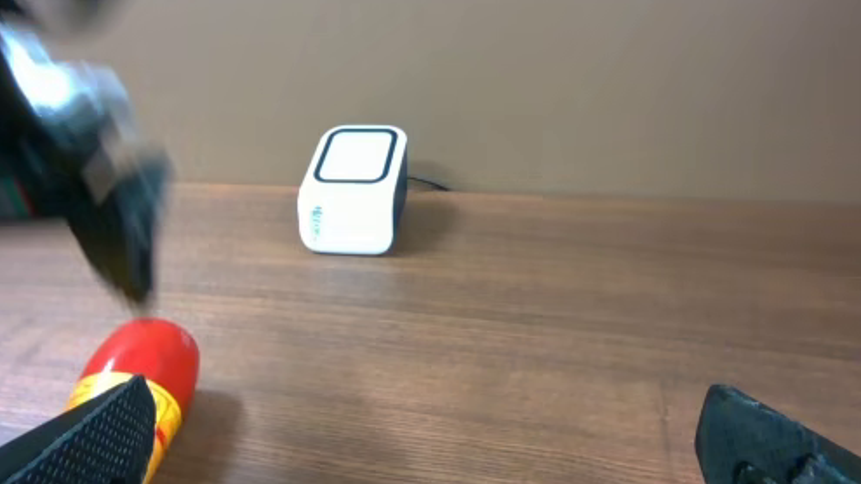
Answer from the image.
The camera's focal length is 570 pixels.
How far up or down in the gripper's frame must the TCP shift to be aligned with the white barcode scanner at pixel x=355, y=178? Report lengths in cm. You'd move 12.5 cm down.
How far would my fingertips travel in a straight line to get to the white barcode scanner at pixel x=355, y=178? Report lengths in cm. 43.8 cm, roughly.
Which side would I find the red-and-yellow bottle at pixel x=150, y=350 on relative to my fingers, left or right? I'd say left.
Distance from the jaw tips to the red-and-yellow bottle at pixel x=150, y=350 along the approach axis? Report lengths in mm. 181 mm along the approach axis.
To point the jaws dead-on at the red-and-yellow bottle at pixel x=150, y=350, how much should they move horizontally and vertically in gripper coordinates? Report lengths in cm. Go 15.7 cm left and 13.6 cm down.
